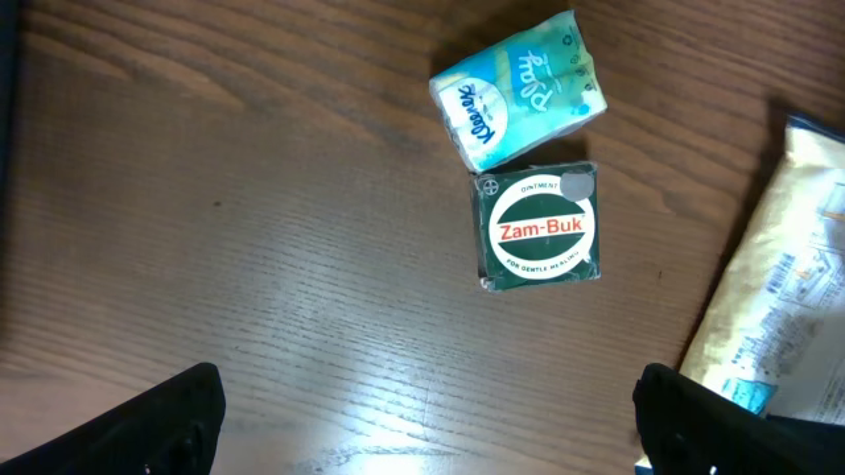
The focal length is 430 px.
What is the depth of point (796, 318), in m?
0.262
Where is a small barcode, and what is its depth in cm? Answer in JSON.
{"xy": [787, 259], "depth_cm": 25.3}
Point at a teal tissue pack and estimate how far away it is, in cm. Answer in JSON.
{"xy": [518, 94], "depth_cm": 20.2}
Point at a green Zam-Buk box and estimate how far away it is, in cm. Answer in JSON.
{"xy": [535, 210], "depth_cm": 22.3}
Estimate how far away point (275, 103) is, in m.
0.230
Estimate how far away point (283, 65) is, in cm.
22.6
